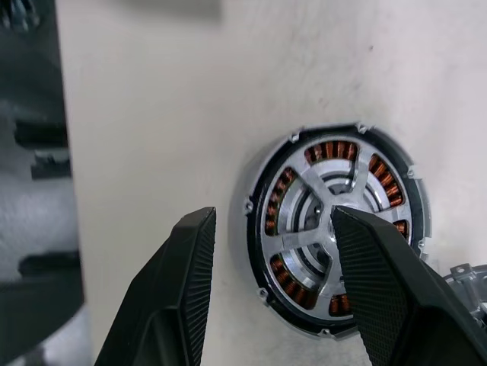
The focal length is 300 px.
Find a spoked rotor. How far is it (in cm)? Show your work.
Location: (303, 245)
Endpoints: (259, 297), (398, 143)
Apparent size = √((398 − 259)² + (297 − 143)²) = 207 px
Real size ≈ 9.6 cm
Distance = focal length × real size / apparent size = 300 × 9.6 / 207 = 13.9 cm
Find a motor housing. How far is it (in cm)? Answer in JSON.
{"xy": [258, 228], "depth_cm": 13.1}
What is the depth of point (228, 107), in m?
0.143
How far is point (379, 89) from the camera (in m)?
0.167
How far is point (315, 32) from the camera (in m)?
0.157
